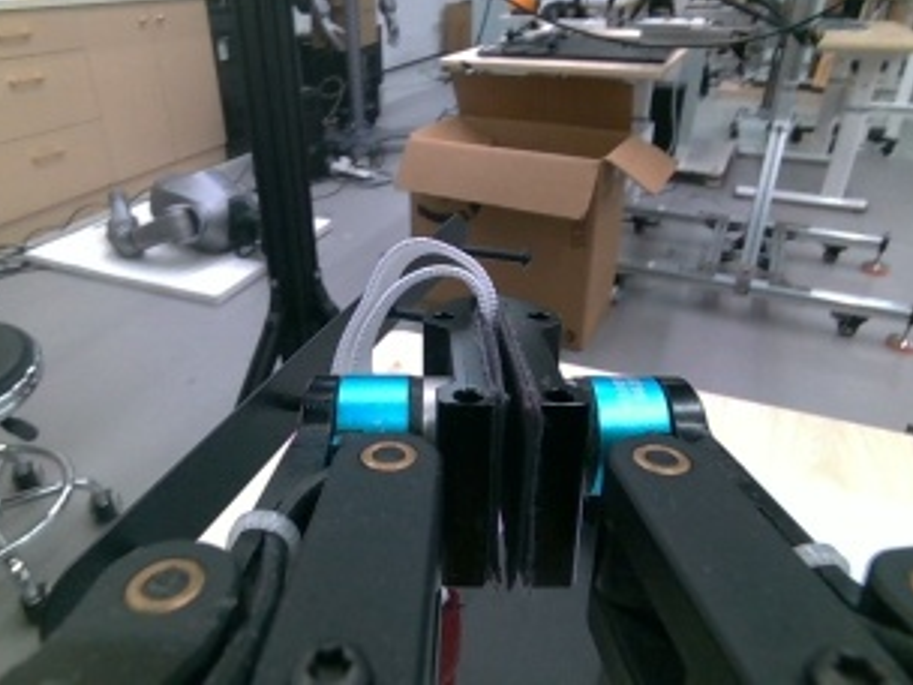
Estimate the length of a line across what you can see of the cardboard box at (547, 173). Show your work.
Actual span: about 53.8 cm
Opposite edges: (492, 248), (616, 82)
Span in the image = sqrt((616 - 492)^2 + (248 - 82)^2) = 207 px
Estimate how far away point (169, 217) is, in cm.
216.7
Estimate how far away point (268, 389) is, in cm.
20.2
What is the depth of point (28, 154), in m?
2.420
